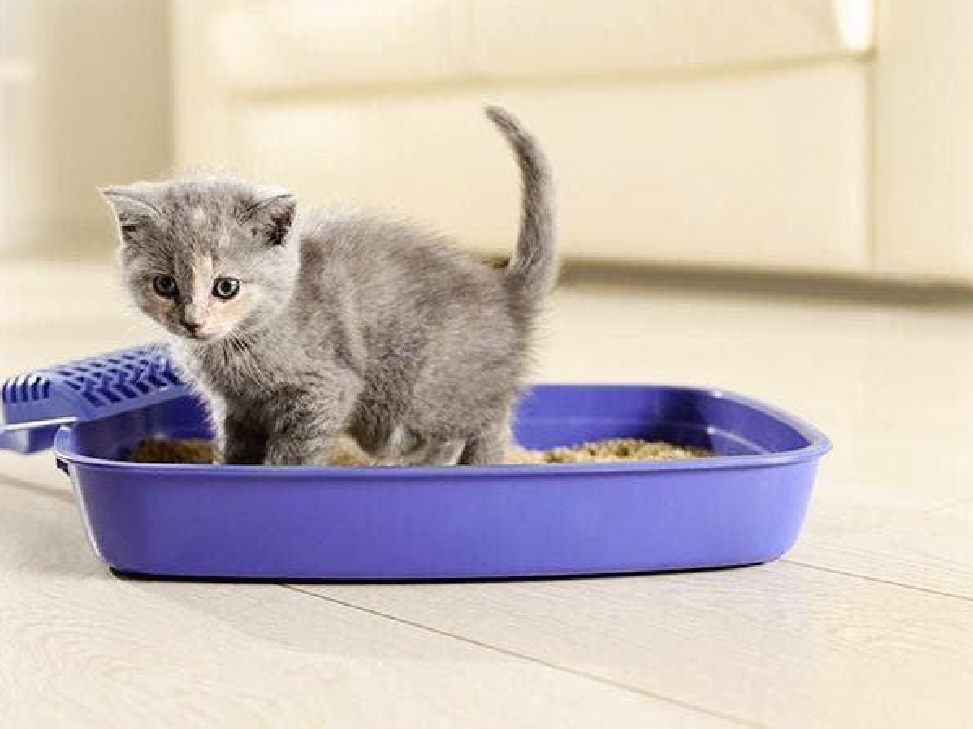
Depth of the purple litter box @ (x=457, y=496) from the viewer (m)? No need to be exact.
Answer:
Estimated at 1.07 m.
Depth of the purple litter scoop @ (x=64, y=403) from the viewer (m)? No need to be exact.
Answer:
Estimated at 1.24 m.
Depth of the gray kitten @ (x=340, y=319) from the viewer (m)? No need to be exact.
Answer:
Estimated at 1.18 m.
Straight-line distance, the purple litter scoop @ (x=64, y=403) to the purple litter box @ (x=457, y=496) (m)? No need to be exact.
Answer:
roughly 0.27 m
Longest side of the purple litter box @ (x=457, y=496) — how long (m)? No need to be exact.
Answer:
It comes to about 0.33 m.
